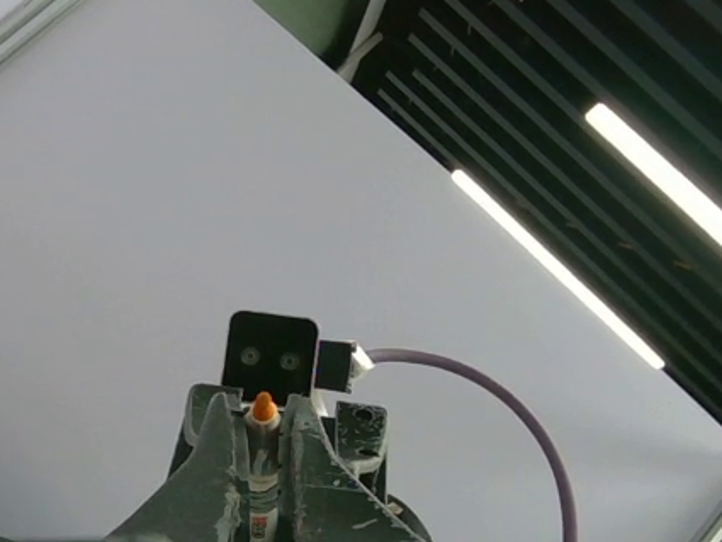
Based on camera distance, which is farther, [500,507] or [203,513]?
[500,507]

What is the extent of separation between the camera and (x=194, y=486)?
91 millimetres

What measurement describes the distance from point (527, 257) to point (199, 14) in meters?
0.516

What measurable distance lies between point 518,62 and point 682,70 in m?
0.524

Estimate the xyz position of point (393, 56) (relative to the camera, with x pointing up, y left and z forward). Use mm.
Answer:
(869, -120, 3085)

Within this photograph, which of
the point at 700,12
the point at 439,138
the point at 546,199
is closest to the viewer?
the point at 700,12

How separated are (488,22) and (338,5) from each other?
50.8cm

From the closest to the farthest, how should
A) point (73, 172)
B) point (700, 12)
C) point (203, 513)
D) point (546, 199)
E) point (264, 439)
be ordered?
point (203, 513), point (264, 439), point (73, 172), point (700, 12), point (546, 199)

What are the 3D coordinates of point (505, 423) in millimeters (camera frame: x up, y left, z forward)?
(-183, -169, 891)

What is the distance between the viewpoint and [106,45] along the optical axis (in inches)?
35.64

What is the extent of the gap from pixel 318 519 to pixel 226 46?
92.3cm

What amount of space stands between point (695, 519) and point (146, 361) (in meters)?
0.679

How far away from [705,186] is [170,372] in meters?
2.102

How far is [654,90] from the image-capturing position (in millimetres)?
2243

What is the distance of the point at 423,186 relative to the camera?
3.091ft

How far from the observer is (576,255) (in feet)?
10.639

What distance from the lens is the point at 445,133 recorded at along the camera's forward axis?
3241 mm

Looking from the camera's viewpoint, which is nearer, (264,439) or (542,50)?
(264,439)

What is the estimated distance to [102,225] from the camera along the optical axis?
85.3 cm

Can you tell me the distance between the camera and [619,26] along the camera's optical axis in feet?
7.264

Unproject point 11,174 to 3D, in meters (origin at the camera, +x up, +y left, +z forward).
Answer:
(0.118, 0.422, 0.846)

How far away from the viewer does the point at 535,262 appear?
944 millimetres

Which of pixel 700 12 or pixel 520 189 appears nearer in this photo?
pixel 700 12
